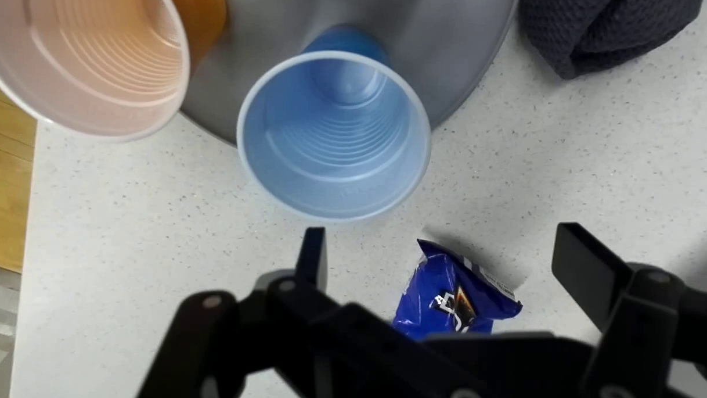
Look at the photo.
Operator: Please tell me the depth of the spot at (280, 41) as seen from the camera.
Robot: The camera is 291 millimeters from the spot at (280, 41).
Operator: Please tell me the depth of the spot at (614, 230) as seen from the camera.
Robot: The camera is 371 millimeters from the spot at (614, 230).
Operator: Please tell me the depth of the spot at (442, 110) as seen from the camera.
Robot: The camera is 304 millimeters from the spot at (442, 110).
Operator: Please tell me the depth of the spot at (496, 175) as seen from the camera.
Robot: The camera is 346 millimeters from the spot at (496, 175).
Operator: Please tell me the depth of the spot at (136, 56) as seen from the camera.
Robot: The camera is 261 millimeters from the spot at (136, 56).
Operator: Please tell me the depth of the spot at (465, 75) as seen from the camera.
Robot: The camera is 291 millimeters from the spot at (465, 75).
